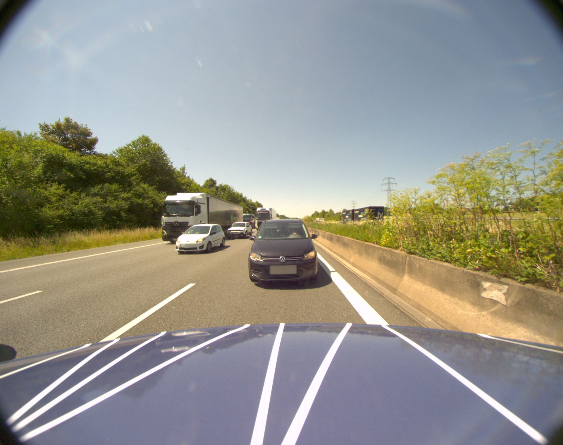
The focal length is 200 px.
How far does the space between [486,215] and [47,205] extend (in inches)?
948

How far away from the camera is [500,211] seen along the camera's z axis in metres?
2.61

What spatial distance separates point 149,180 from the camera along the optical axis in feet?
98.4

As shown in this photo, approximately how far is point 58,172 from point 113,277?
20.5m

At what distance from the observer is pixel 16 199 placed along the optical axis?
489 inches

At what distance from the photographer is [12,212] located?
38.3ft

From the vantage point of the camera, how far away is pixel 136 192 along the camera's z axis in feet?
76.4

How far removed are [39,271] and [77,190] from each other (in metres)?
17.0

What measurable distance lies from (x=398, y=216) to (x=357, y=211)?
3808 cm

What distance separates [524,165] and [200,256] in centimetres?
1059

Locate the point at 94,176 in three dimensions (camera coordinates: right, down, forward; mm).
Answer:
(-20260, -5157, 21309)

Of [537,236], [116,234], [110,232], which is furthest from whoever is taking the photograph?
[110,232]

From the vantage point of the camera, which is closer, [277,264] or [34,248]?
[277,264]

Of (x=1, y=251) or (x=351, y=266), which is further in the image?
(x=1, y=251)

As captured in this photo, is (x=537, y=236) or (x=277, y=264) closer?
(x=537, y=236)

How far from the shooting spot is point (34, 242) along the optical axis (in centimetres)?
1133

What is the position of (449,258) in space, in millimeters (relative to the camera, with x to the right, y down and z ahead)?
(2852, 567, 3374)

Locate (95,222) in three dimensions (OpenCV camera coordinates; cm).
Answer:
(-1599, -21, 1688)

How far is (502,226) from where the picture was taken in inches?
108

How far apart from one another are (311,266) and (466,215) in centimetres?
298

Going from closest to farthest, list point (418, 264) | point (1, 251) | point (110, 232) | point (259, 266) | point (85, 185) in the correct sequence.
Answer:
point (418, 264) → point (259, 266) → point (1, 251) → point (110, 232) → point (85, 185)

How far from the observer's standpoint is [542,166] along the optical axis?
7.74 feet

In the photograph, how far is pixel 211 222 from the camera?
17491 millimetres
